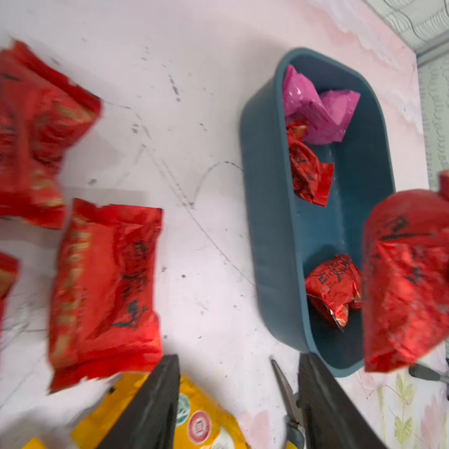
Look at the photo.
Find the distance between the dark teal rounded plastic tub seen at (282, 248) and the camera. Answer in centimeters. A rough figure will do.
Roughly 21 centimeters from the viewpoint.
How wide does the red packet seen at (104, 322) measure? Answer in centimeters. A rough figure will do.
Something like 5 centimeters.
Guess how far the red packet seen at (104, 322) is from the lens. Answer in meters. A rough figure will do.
Around 0.14 meters.
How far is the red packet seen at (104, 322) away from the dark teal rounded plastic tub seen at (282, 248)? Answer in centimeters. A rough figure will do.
They're about 13 centimeters apart.
